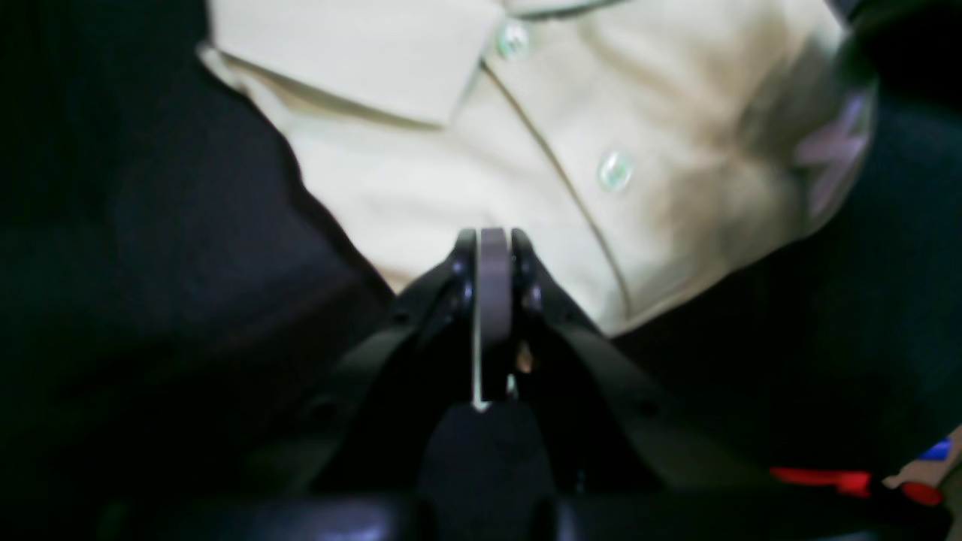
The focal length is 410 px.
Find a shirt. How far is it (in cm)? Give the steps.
Pixel: (642, 128)
Edge pixels: (300, 167), (857, 167)
Size in pixels = 857 − 300 = 557 px
True size ≈ 24.9 cm
Distance from the camera = focal length × true size ÷ size in pixels = 410 × 24.9 ÷ 557 = 18.3 cm
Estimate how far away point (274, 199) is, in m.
0.184
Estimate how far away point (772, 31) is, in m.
0.168
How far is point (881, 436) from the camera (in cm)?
21.2
